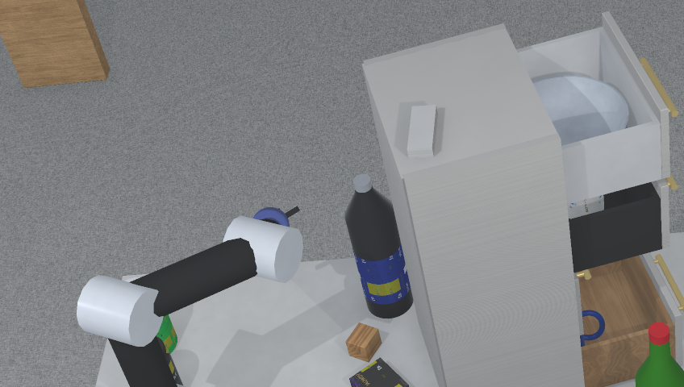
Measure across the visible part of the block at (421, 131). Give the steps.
Actual span ≈ 3.8 cm
Edges: (409, 130), (436, 133)
Span in pixels = √((436 - 409)² + (133 - 130)²) = 27 px
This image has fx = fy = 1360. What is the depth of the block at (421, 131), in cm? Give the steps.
Distance from the camera = focal length · actual span / span in pixels = 1360 · 3.8 / 27 = 191.4 cm
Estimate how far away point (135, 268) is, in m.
3.754
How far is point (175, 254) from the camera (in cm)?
376.7
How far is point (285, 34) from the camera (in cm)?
441.9
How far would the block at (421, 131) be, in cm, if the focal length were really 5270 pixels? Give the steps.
Distance from the camera = focal length · actual span / span in pixels = 5270 · 3.8 / 27 = 741.7 cm
